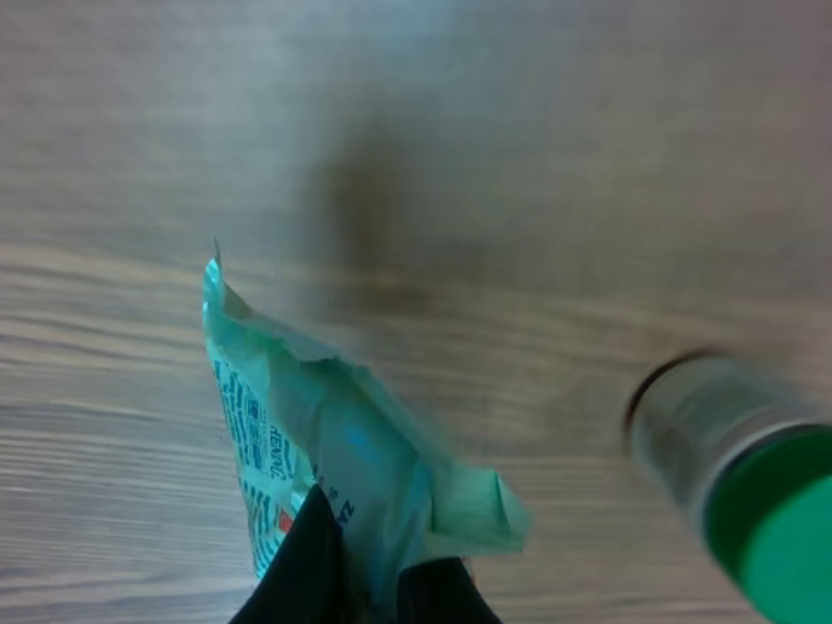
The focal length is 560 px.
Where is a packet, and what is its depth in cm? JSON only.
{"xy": [401, 496], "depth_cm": 7.4}
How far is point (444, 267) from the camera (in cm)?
22.5
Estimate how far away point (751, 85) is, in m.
0.205
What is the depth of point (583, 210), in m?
0.219
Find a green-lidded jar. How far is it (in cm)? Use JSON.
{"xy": [812, 513], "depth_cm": 16.9}
